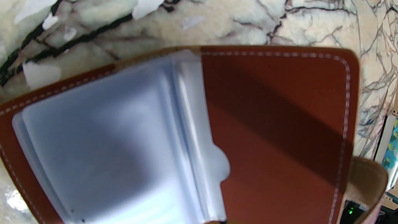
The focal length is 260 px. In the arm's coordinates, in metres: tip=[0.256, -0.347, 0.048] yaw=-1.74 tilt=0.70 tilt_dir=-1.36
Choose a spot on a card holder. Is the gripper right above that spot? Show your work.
Card holder: pixel (276, 130)
Spot straight below the gripper: (174, 193)
Error right in the image ≈ 0.021 m
Error up in the image ≈ 0.037 m
Image right, in the arm's axes = (cos(yaw), sin(yaw)) = (cos(-1.74), sin(-1.74)) = (-0.168, -0.986)
Image up, in the arm's axes = (-sin(yaw), cos(yaw)) = (0.986, -0.168)
Move = error right * image right + error up * image up = 0.021 * (-0.168, -0.986) + 0.037 * (0.986, -0.168) = (0.033, -0.027) m
New position = tip + move = (0.256, -0.347) + (0.033, -0.027) = (0.289, -0.374) m
Distance to move = sqrt(0.033^2 + (-0.027)^2) = 0.043 m
Lined up (within 0.02 m)? 0.043 >= 0.02, so no
